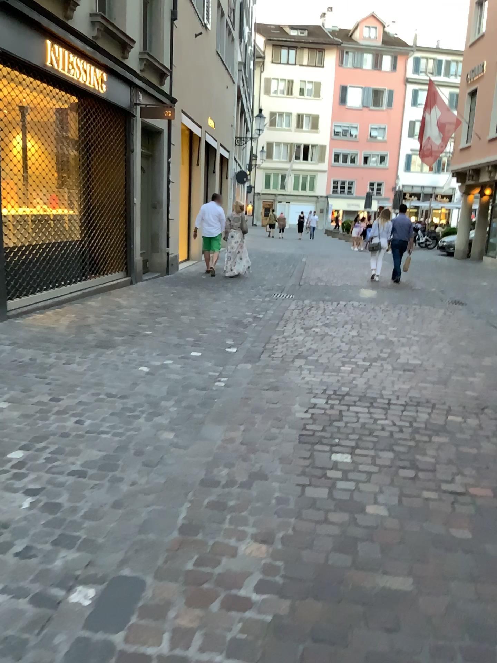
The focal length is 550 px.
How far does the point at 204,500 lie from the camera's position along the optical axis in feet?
8.25

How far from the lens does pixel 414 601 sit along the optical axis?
6.16 ft

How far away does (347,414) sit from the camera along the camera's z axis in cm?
365

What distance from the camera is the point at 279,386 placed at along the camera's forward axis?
423 centimetres

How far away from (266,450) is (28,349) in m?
2.49

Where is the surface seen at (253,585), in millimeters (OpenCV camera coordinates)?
(22, 913, 1926)

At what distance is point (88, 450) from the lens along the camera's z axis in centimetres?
294

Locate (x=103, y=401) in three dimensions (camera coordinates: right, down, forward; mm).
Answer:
(-958, 514, 3662)

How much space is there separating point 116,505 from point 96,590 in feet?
1.85

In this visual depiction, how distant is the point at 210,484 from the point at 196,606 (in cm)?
87

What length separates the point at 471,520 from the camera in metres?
2.40

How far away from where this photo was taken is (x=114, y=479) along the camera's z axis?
2.66 metres

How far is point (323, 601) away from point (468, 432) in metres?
1.89

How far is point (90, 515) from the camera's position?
234 cm

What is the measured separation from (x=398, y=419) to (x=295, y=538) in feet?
5.21

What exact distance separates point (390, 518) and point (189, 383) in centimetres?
214

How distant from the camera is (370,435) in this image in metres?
3.31

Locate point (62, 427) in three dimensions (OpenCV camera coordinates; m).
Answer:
(-1.08, 0.60, 3.21)
